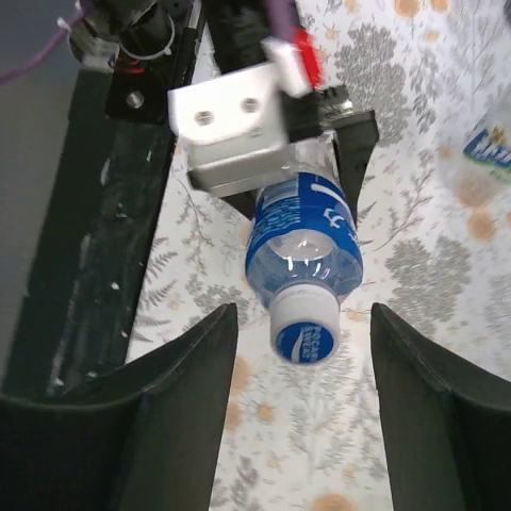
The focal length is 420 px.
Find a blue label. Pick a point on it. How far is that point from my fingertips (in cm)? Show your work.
Where the fingertips would meet: pixel (303, 314), depth ~ 14.9 cm
Blue label: pixel (302, 343), depth ~ 17.6 cm
Ahead = object depth - fingertip depth = 17.6 - 14.9 = 2.7 cm
Right of the fingertips ~ 0.0 cm
Down from the fingertips ~ 1.6 cm
Total distance = sqrt(ahead**2 + right**2 + down**2) = sqrt(2.7**2 + 0.0**2 + 1.6**2) = 3.1 cm
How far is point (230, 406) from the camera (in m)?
0.424
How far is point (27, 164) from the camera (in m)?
0.469
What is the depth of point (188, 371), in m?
0.090
